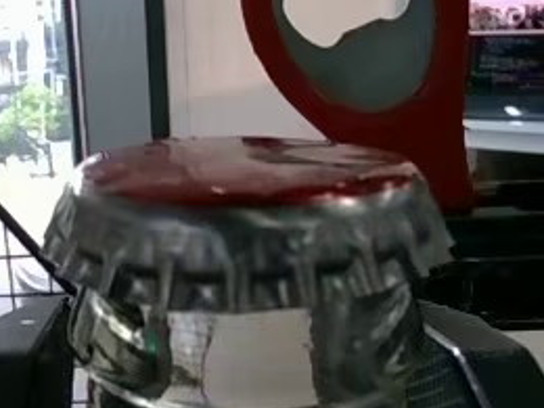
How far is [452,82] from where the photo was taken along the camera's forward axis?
0.504ft

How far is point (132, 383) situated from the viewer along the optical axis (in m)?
0.07

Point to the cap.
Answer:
(243,195)

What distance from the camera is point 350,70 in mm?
156

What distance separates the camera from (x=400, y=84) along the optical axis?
15.4cm

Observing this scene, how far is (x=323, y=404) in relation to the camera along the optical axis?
72 mm

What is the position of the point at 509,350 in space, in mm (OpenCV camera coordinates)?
(22, 14, 80)

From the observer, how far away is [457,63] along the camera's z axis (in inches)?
5.99

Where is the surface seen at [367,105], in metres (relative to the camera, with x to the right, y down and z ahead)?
(0.017, -0.018, 0.155)

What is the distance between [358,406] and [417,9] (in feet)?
0.31

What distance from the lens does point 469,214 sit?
0.16 meters

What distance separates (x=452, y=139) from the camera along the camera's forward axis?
0.16 metres
